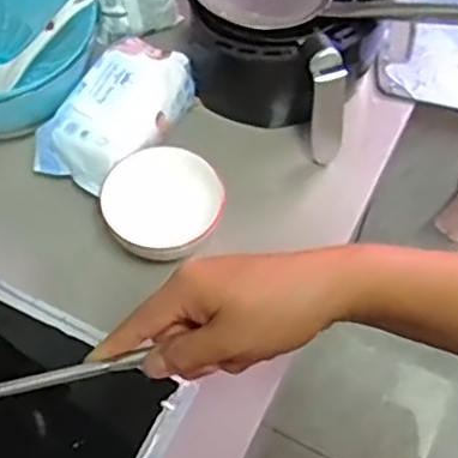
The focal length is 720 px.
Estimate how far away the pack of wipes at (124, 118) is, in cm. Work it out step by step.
Opposite edges: (179, 52), (71, 180)
Real size ~ 18.9 cm
Apparent size = sqrt((179 - 71)**2 + (180 - 52)**2) = 167 px
Distance from the camera = focal length * real size / apparent size = 720 * 18.9 / 167 = 81.5 cm
